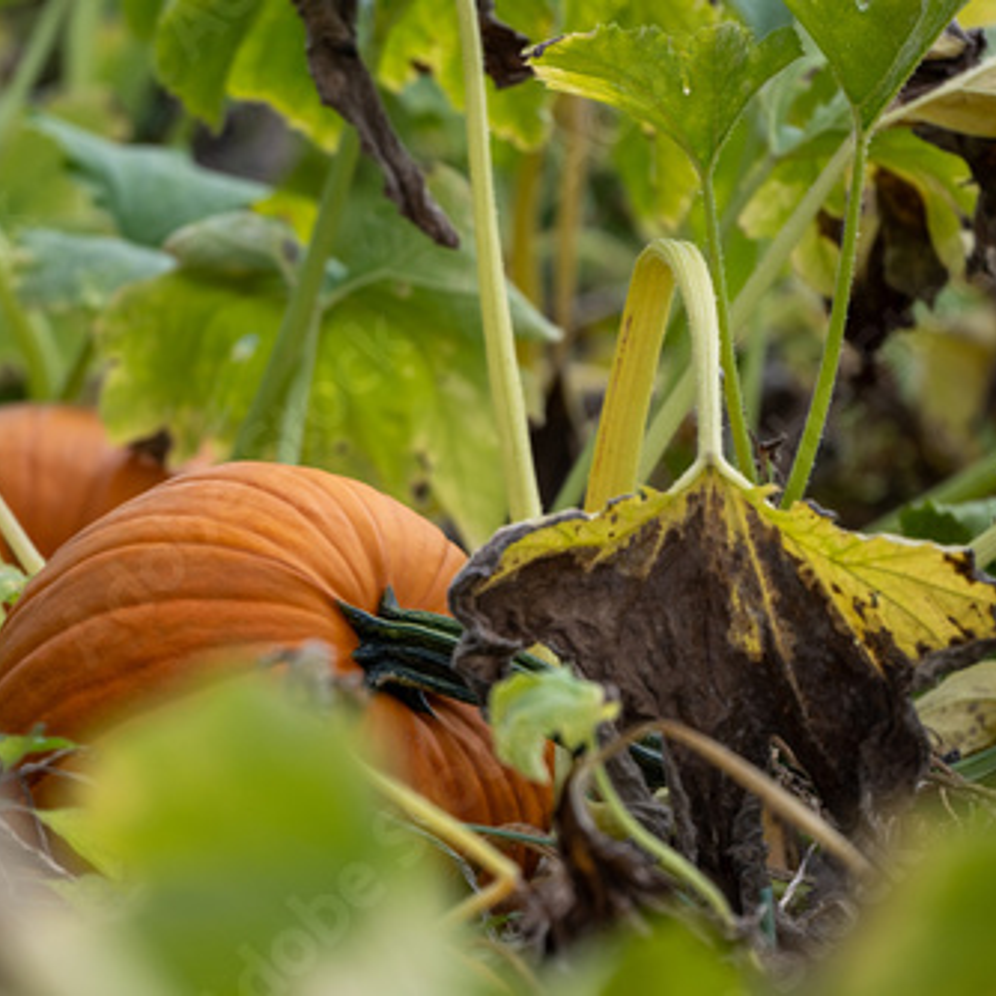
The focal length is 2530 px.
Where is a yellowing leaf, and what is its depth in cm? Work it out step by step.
Position in the image: (738, 639)
Opposite edges: (457, 580), (988, 645)
Size in pixels = √((988 − 457)² + (645 − 580)²) = 535 px
True size ≈ 21.1 cm
Distance = focal length × true size / size in pixels = 2530 × 21.1 / 535 = 99.8 cm
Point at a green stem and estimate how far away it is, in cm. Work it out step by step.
Position in the image: (830, 332)
Opposite edges: (791, 505), (869, 132)
Size in pixels = √((869 − 791)² + (505 − 132)²) = 381 px
True size ≈ 16.7 cm
Distance = focal length × true size / size in pixels = 2530 × 16.7 / 381 = 110.9 cm
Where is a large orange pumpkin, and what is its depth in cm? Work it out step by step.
Position in the image: (243, 606)
Opposite edges: (28, 588), (547, 791)
Size in pixels = √((547 − 28)² + (791 − 588)²) = 557 px
True size ≈ 24.6 cm
Distance = focal length × true size / size in pixels = 2530 × 24.6 / 557 = 111.7 cm
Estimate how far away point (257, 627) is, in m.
1.101
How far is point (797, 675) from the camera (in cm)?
100.2
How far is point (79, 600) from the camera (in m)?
1.124
